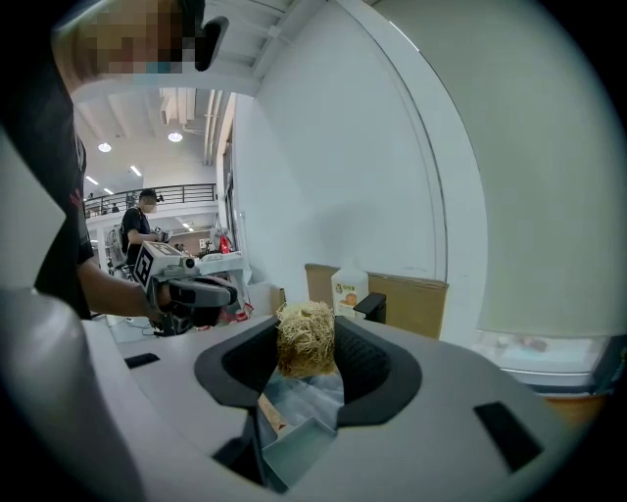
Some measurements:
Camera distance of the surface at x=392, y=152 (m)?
About 0.37 m.

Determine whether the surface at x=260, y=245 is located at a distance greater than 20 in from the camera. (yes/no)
Yes.

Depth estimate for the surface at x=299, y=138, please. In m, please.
About 0.70 m.

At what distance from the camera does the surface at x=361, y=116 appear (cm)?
About 41 cm.

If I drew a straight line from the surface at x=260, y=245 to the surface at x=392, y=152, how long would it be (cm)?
About 129 cm.

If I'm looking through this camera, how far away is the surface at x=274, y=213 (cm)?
About 104 cm.

